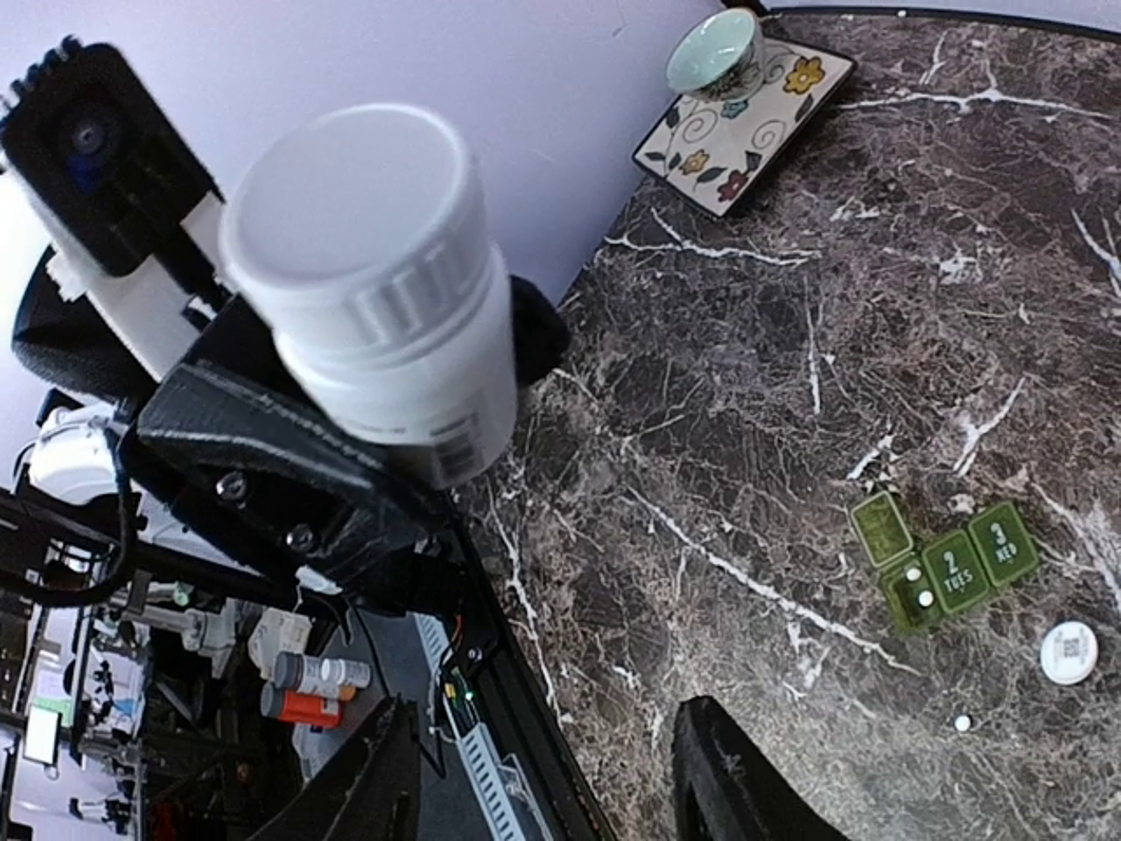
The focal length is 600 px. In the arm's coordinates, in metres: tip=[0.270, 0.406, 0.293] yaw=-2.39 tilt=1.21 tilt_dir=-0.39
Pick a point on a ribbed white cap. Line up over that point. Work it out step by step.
Ribbed white cap: pixel (356, 244)
Spot straight below the gripper: (933, 707)
Gap right in the picture: about 0.040 m (measured in the arm's xy plane; from this camera angle, the point appears left of the landing spot)
Gap up in the picture: about 0.038 m
Picture right, in the arm's axes = (cos(yaw), sin(yaw)) = (cos(-2.39), sin(-2.39)) = (-0.731, -0.683)
Picture up, in the arm's axes = (-sin(yaw), cos(yaw)) = (0.683, -0.731)
Move = gap right * picture right + gap up * picture up = 0.040 * (-0.731, -0.683) + 0.038 * (0.683, -0.731) = (-0.003, -0.055) m
Goal = tip + move = (0.270, 0.406) + (-0.003, -0.055) = (0.267, 0.351) m
Length of the move = sqrt((-0.003)^2 + (-0.055)^2) = 0.055 m
Lined up before the move (within 0.02 m)? 0.055 >= 0.02, so no
